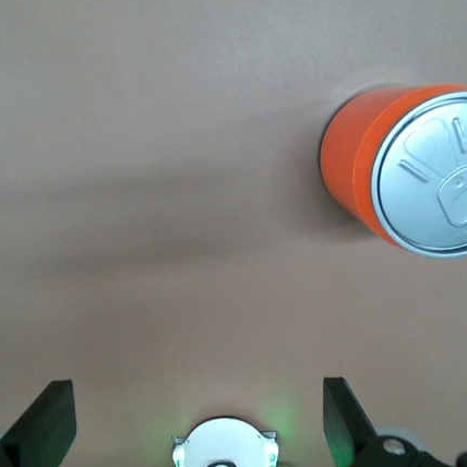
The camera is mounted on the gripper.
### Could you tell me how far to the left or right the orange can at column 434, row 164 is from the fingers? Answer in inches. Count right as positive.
8.3

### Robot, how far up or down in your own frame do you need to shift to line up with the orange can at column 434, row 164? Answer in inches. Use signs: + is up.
3.7

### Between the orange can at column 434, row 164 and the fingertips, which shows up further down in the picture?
The fingertips.

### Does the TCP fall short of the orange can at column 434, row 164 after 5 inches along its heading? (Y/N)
Y.

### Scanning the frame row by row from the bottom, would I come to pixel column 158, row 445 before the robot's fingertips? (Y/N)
Y.

